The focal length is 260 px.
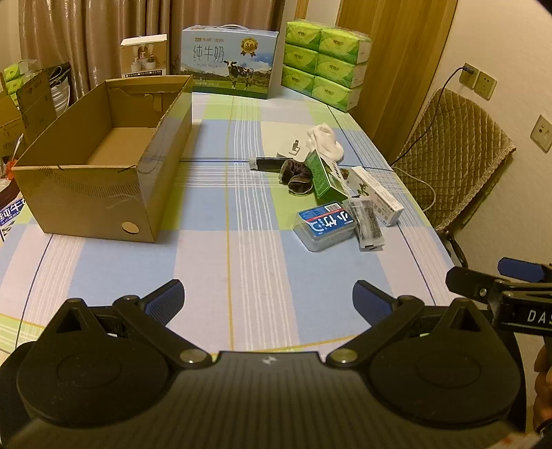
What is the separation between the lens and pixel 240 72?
0.657 m

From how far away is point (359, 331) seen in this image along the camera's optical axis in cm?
28.5

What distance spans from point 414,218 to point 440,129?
61.0 centimetres

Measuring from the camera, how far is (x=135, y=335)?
6.9cm

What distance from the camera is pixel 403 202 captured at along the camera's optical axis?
0.483m

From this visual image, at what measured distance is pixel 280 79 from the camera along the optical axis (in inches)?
32.52

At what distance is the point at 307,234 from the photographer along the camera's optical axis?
1.179 ft

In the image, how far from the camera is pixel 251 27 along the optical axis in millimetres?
1271

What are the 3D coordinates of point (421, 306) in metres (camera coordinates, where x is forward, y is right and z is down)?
(0.078, 0.056, 0.032)

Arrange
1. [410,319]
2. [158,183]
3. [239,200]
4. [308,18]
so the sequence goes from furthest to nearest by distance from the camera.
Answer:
[308,18] → [239,200] → [158,183] → [410,319]

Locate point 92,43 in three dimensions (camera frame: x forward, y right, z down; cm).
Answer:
(102.9, -110.6, -109.7)

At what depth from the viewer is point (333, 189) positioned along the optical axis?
0.399m

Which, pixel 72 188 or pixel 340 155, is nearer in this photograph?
pixel 72 188

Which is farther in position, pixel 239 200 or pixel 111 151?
pixel 111 151

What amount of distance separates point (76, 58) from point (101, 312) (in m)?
1.831

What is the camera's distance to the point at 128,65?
21.18 inches

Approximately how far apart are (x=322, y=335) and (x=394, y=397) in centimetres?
25.8

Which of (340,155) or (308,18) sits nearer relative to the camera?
(340,155)

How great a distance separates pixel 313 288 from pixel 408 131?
1.059m

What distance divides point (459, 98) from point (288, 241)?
88.4 cm

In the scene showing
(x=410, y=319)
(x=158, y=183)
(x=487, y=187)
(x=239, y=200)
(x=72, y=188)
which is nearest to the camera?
(x=410, y=319)

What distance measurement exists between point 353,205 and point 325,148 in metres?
0.177

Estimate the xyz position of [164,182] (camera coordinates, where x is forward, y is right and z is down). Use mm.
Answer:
(365, -158, -56)
